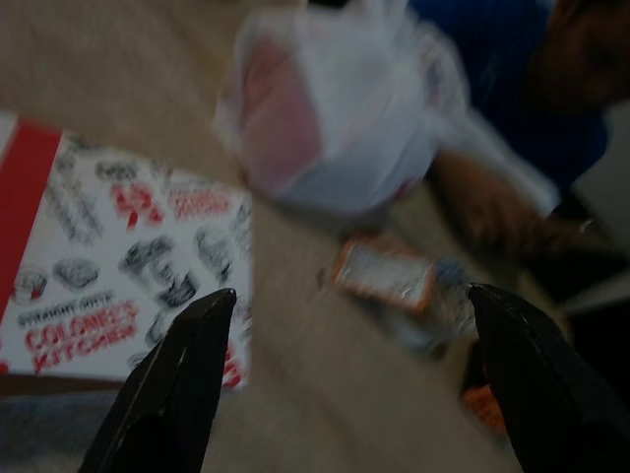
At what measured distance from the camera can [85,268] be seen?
0.733ft

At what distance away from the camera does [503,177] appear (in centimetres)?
46.9

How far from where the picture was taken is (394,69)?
1.019 ft

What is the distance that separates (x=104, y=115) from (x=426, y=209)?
1.129ft

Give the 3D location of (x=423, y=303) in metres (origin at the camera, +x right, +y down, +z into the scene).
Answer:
(0.088, 0.056, 0.323)

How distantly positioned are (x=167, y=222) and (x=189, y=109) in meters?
0.108

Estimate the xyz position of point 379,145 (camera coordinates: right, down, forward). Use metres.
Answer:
(0.053, -0.072, 0.326)

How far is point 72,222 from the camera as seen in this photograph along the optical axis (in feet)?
0.757

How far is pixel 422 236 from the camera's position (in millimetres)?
438

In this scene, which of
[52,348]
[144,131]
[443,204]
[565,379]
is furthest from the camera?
[443,204]

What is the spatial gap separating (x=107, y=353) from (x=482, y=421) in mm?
325

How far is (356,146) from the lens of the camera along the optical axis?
31.6 cm

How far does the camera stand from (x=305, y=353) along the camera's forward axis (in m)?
0.284

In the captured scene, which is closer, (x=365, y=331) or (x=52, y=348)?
(x=52, y=348)

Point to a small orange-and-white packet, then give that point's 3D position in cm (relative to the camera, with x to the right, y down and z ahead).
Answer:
(385,276), at (5.9, 3.6, 33.4)

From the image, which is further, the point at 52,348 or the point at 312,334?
the point at 312,334

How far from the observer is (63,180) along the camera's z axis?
23.8 cm

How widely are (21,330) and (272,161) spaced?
195 millimetres
